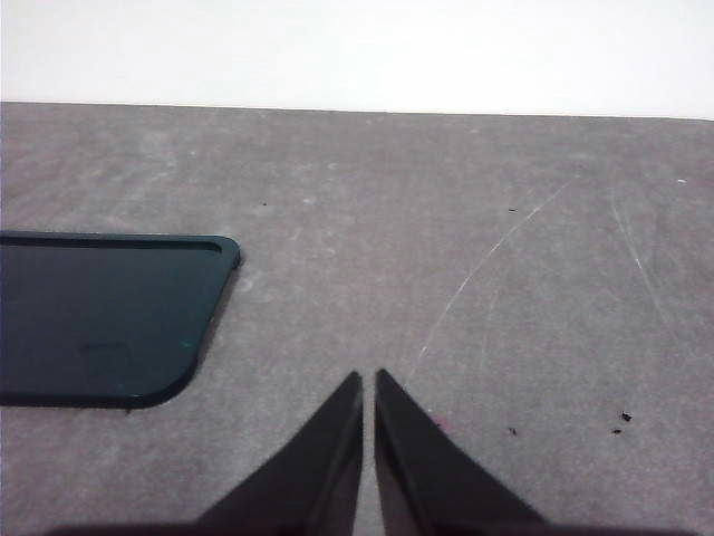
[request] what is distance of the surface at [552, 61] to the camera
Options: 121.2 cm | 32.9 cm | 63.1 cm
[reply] 63.1 cm
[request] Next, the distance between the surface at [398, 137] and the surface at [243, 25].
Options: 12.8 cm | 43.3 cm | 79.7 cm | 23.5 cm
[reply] 23.5 cm
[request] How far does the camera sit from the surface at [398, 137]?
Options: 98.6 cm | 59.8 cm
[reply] 59.8 cm
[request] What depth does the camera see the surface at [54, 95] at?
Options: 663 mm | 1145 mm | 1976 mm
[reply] 663 mm
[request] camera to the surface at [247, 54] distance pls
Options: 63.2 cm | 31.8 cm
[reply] 63.2 cm
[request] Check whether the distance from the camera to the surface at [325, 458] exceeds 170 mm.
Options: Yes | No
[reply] No
